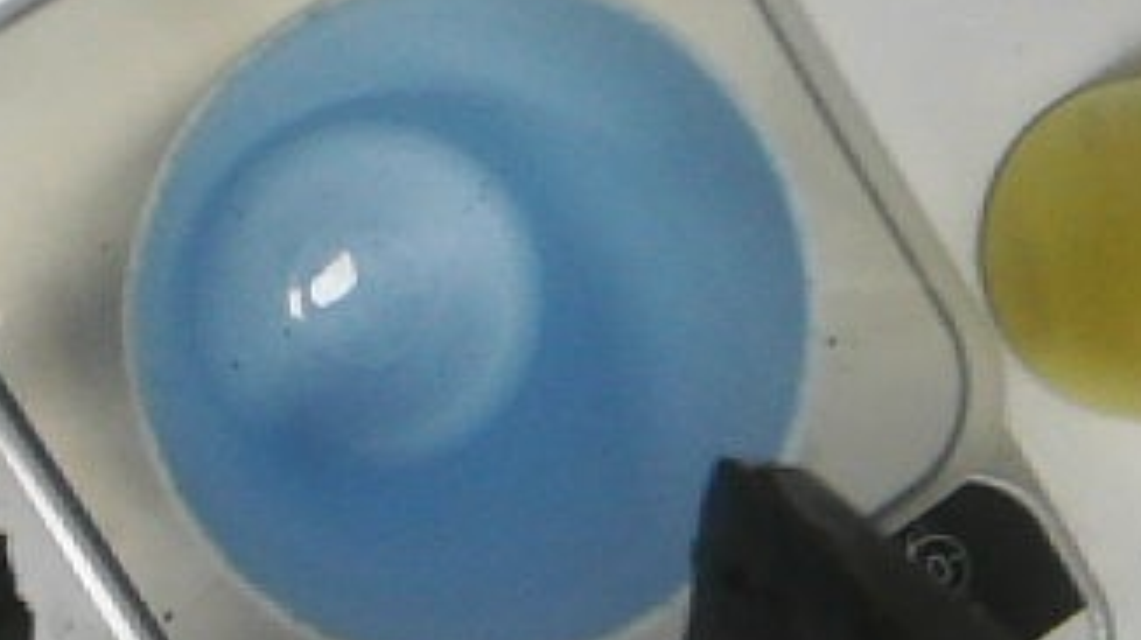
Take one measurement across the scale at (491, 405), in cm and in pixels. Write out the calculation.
Real size ~ 14.2 cm
Opposite edges: (117, 627), (891, 169)
Size in the image = sqrt((891 - 117)**2 + (627 - 169)**2) = 899 px
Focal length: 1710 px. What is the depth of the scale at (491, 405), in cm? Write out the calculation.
Distance from the camera = focal length * real size / size in the image = 1710 * 14.2 / 899 = 27.0 cm
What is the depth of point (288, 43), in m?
0.178
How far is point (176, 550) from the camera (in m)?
0.257
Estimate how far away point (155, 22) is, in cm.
25.4
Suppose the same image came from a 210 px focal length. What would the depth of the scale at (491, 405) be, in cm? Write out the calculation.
Distance from the camera = focal length * real size / size in the image = 210 * 14.2 / 899 = 3.3 cm
